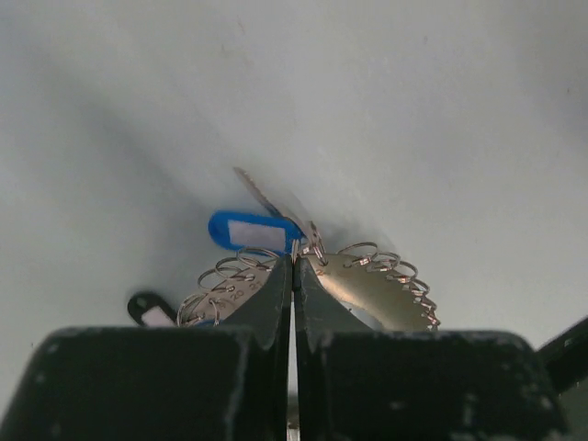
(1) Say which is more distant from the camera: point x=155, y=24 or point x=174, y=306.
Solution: Point x=174, y=306.
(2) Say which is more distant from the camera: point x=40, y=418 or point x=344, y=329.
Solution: Point x=344, y=329.
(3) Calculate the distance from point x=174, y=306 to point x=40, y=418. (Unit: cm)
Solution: Around 17.4 cm.
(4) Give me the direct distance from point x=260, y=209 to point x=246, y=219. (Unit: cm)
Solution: Around 0.9 cm.
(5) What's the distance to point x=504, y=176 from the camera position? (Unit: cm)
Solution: Around 19.3 cm.
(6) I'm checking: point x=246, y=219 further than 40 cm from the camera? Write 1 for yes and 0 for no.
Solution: 0
